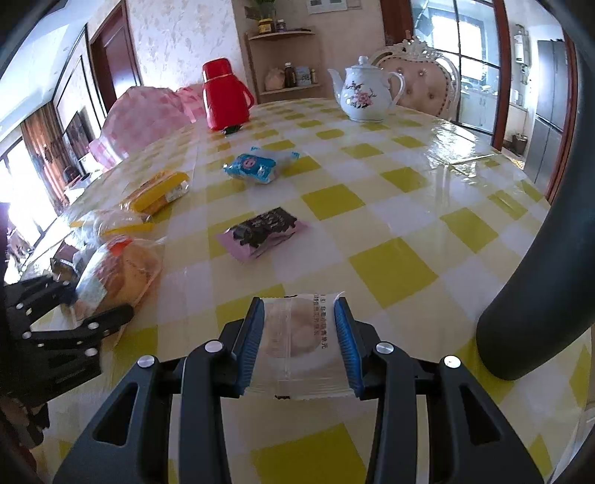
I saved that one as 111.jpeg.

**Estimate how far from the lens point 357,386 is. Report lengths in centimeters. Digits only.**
6.4

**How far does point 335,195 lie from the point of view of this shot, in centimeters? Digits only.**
25.7

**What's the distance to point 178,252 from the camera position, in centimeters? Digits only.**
22.3

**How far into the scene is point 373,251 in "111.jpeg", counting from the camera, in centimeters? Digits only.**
18.7

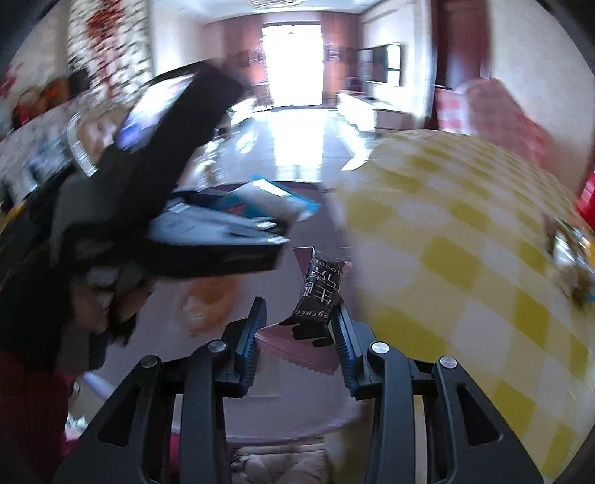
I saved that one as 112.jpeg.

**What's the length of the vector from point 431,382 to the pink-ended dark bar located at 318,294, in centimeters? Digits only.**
6.7

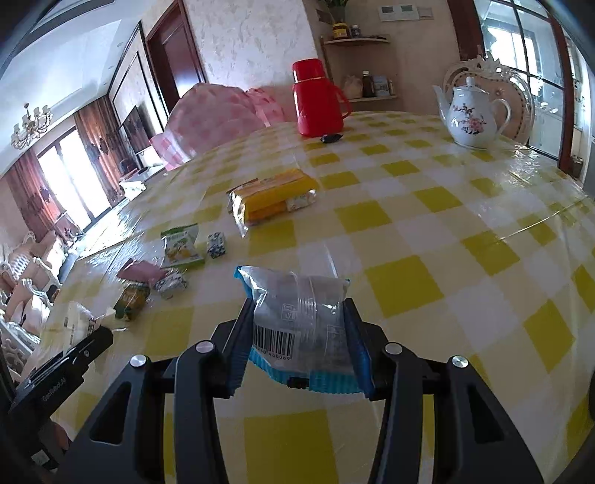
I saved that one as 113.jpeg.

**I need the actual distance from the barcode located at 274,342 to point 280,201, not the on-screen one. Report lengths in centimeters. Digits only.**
21.5

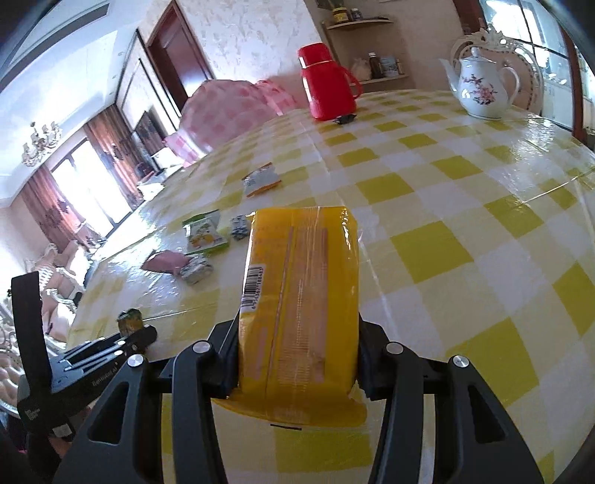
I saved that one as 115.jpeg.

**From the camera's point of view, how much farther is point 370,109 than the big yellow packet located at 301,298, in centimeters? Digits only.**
45.1

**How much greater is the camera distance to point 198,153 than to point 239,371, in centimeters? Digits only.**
102.2

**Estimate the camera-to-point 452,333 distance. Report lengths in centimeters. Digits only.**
11.4

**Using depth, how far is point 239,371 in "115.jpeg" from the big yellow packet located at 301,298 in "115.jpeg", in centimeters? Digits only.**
3.6

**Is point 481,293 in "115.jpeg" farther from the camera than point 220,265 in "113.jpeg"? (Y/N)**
N

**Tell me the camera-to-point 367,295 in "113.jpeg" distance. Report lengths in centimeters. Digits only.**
18.1

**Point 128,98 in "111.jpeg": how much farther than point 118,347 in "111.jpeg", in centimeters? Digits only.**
69.5

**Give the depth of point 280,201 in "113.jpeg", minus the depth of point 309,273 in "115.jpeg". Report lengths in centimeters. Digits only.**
19.7

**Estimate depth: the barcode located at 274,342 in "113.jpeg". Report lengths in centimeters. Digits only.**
9.8

